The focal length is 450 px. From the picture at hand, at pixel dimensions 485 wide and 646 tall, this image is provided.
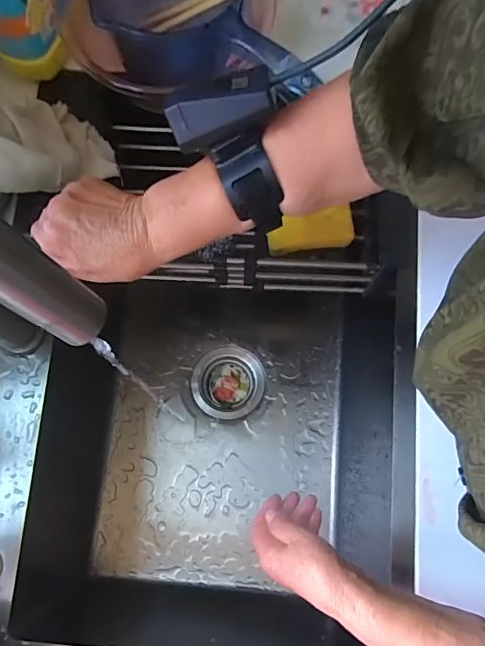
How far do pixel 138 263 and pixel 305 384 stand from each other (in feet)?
1.211

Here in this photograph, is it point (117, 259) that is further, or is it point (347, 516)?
point (347, 516)

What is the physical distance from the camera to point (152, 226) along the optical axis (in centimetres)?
34.5

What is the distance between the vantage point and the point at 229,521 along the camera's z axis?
58.3cm

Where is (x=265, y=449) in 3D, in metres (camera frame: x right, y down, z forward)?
(0.032, 0.187, 0.619)

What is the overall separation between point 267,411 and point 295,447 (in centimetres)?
6.5

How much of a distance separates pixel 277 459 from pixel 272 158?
42.2cm

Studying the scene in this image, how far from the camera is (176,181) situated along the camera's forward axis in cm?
34.3

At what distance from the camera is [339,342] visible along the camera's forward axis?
0.664m

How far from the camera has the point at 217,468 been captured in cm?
60.6

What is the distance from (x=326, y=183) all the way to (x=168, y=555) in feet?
1.629

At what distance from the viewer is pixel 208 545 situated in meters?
0.571

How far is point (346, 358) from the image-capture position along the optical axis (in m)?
0.655

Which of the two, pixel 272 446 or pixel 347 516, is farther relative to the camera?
pixel 272 446

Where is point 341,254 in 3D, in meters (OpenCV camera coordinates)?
(0.127, -0.080, 0.602)

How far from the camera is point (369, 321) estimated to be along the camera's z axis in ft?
2.155

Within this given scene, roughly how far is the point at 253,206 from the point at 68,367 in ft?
1.396

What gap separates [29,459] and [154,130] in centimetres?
41.0

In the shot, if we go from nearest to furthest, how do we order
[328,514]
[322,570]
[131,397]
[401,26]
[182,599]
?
[401,26] → [322,570] → [182,599] → [328,514] → [131,397]

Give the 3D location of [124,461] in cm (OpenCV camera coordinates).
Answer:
(-16.9, 20.2, 60.9)

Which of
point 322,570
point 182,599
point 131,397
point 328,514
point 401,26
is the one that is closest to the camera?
point 401,26

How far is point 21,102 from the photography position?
550 mm

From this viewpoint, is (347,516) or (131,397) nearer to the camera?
(347,516)
